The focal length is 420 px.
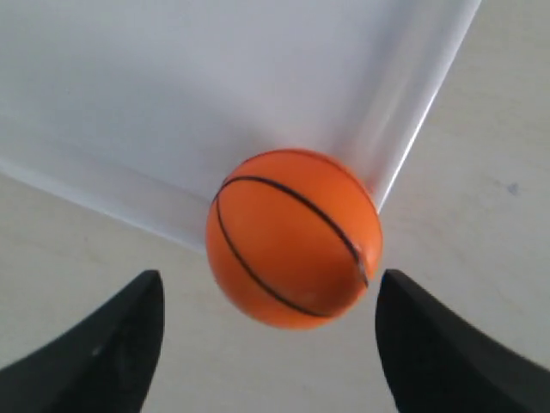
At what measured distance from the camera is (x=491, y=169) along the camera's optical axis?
0.170 metres

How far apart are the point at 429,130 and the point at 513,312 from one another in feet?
0.287

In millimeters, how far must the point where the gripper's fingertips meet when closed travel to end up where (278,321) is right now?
14

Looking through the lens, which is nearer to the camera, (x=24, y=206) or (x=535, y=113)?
(x=535, y=113)

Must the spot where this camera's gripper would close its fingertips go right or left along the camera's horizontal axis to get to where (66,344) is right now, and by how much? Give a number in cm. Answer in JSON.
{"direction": "left", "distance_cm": 3.8}

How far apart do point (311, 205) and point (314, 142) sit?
0.181 feet

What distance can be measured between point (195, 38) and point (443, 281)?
0.144 m

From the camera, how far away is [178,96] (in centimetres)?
17.4

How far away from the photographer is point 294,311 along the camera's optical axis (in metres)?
0.126

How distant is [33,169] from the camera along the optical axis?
187 mm

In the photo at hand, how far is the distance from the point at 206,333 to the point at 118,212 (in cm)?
6.9

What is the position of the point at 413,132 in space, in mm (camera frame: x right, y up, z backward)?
(56, 22, -169)

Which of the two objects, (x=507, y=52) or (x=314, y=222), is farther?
(x=507, y=52)

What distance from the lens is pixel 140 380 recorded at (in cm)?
9.8

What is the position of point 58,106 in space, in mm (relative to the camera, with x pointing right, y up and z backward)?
(-90, 35, -180)

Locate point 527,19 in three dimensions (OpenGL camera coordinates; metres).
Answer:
(0.093, 0.062, -0.156)

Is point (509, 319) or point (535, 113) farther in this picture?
point (509, 319)

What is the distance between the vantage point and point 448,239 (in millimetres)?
178

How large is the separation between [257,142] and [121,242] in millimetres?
78

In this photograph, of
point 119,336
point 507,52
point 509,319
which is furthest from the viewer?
point 509,319

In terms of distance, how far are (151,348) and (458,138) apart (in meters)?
0.135

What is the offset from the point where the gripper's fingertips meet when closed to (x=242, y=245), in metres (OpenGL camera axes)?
(-0.009, 0.015, -0.005)

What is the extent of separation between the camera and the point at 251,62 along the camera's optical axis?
168 millimetres

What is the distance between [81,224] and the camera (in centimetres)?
19.2

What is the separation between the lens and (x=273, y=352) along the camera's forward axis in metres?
0.198

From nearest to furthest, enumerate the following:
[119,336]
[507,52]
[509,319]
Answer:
[119,336], [507,52], [509,319]

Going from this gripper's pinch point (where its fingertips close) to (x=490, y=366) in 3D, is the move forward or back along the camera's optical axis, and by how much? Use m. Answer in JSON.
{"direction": "back", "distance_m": 0.047}
